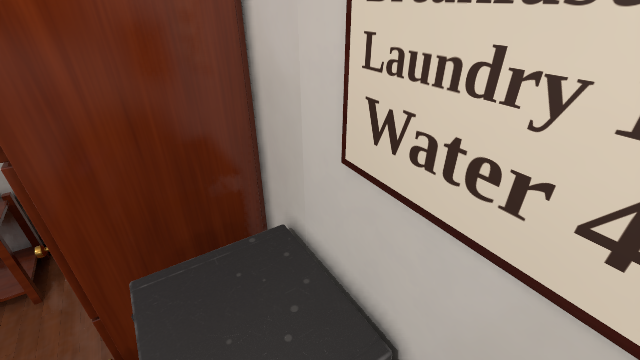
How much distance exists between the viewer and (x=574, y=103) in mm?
187

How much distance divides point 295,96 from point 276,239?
30.0 cm

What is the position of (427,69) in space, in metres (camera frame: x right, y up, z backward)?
(0.092, 0.095, -0.268)

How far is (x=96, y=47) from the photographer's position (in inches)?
19.68

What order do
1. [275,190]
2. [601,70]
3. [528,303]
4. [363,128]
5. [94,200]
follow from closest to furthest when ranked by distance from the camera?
[601,70] < [528,303] < [363,128] < [94,200] < [275,190]

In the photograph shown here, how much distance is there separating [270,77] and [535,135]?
18.30 inches

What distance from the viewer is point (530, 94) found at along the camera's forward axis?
0.21m

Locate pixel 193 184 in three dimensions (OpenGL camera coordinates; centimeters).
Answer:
(-27.9, -1.0, -68.9)

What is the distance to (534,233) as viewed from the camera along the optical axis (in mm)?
229

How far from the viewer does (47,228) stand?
58.5 centimetres

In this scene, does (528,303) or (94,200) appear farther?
(94,200)

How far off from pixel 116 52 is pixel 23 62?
0.12 m

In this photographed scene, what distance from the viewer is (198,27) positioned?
0.56 meters

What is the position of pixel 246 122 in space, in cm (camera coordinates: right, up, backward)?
(-16.3, 12.8, -69.3)

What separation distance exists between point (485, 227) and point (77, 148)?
2.088ft

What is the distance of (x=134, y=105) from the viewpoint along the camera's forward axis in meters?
0.56

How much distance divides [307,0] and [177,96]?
1.063ft

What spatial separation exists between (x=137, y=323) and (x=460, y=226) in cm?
49.3

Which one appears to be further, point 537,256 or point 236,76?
point 236,76

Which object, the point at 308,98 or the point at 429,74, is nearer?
the point at 429,74

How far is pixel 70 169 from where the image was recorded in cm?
55.2

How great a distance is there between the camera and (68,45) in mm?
481

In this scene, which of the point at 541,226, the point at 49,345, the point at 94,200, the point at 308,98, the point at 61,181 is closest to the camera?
the point at 541,226
